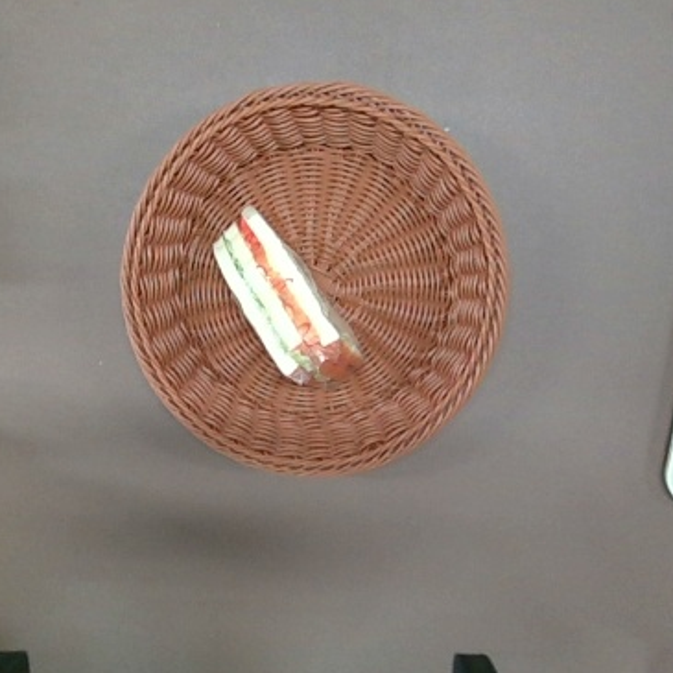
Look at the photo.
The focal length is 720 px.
1. Poking the basket @ (187, 353) so it moves away from the image's vertical centre line: left or right side?
a) right b) left
a
2. Suppose the image is mirrored so that its top and bottom trade places. Is the basket @ (187, 353) then on the right or left side?
a) left b) right
a
